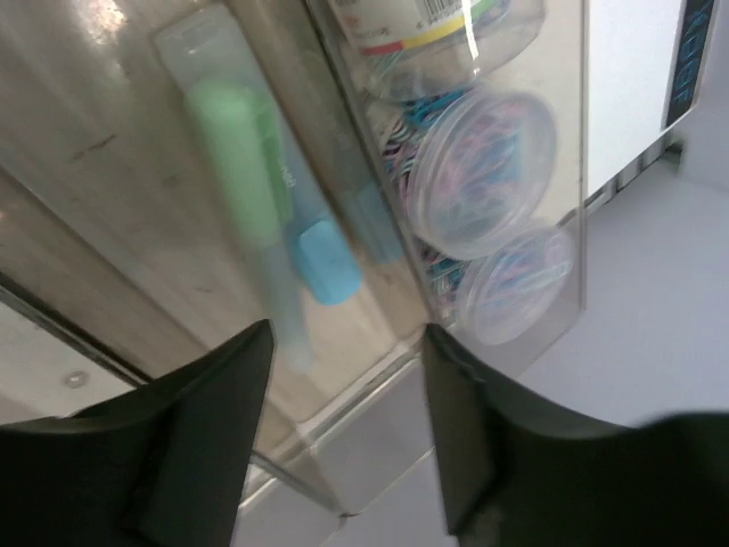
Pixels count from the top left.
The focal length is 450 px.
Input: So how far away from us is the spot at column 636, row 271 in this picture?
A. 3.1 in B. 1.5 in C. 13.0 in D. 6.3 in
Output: C.
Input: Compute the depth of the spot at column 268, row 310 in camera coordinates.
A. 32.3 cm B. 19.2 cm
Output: B.
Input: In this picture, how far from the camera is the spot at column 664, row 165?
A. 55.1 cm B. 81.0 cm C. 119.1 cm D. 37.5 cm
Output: D.
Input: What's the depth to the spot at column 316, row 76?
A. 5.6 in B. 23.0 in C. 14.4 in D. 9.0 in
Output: A.
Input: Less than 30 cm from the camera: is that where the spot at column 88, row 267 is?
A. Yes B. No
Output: A.
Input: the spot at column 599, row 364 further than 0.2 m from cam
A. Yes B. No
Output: A.
